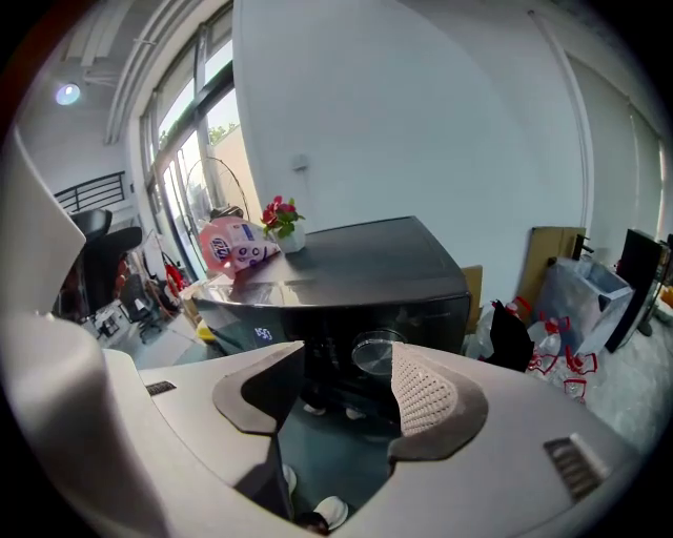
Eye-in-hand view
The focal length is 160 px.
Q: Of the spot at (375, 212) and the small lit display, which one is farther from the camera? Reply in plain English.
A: The farther one is the spot at (375, 212).
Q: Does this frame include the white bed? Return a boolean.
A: false
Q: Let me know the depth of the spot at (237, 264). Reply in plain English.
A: Close to 0.385 metres.
